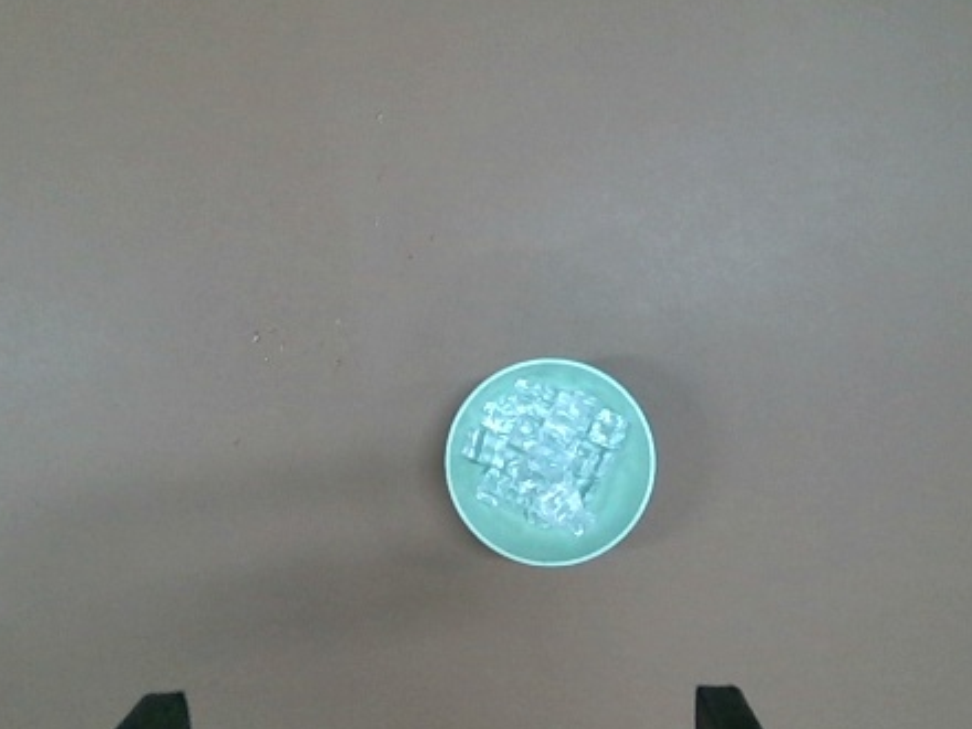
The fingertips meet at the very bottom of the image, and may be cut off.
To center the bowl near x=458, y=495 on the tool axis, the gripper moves 13 mm left and 56 mm down.
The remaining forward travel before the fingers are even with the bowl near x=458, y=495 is 401 mm.
